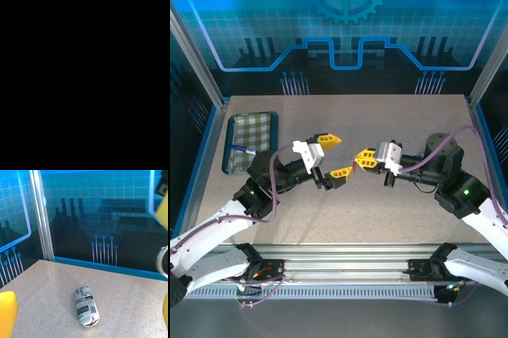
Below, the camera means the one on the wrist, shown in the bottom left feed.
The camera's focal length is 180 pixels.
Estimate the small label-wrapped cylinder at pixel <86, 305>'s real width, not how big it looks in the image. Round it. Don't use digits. six centimetres
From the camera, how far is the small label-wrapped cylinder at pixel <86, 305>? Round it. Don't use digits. fifty-four centimetres
